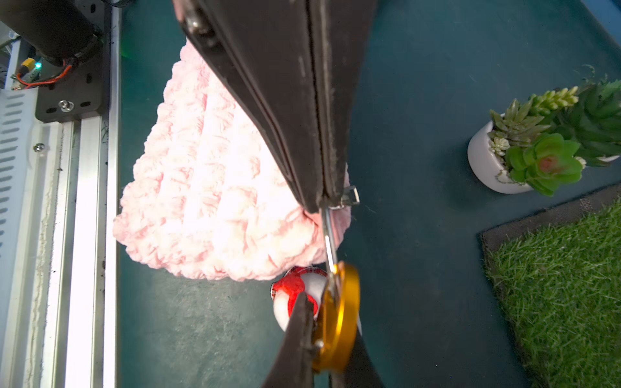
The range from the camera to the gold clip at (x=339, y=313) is 6.1cm.
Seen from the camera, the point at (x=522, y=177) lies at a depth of 20.7cm.
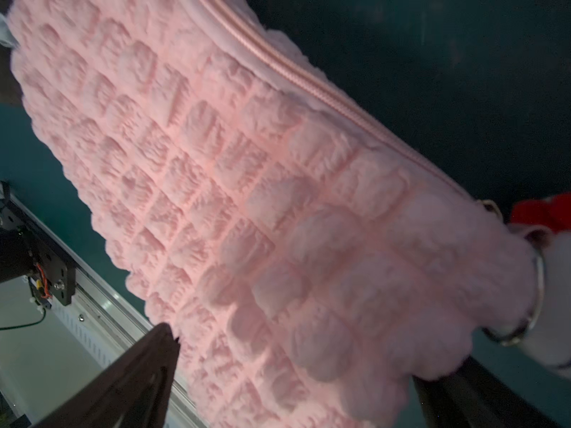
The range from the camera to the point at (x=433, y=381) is 7.0cm.
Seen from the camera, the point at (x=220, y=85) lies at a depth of 8.6cm.
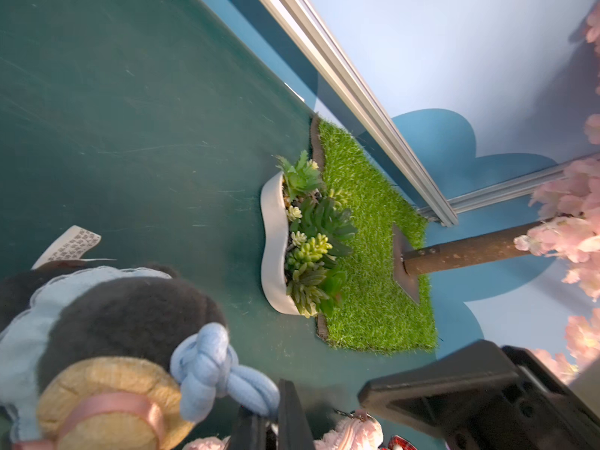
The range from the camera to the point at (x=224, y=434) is 18.9cm.
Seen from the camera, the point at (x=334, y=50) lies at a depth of 33.5cm.
